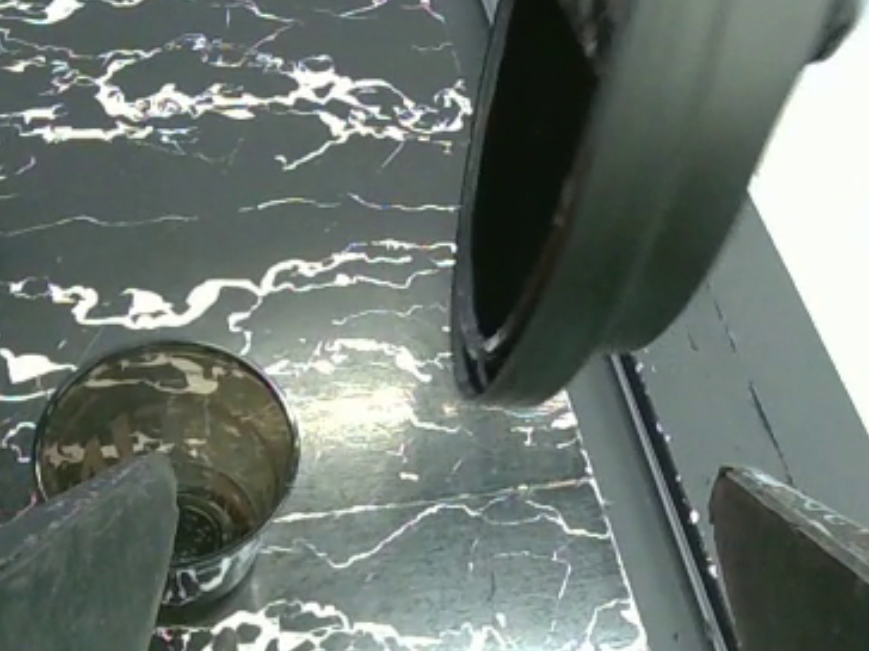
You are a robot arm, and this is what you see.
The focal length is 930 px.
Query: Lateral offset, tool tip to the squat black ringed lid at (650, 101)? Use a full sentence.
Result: I need to move sideways to line up with the squat black ringed lid at (650, 101), and the move is 2.0 cm to the right.
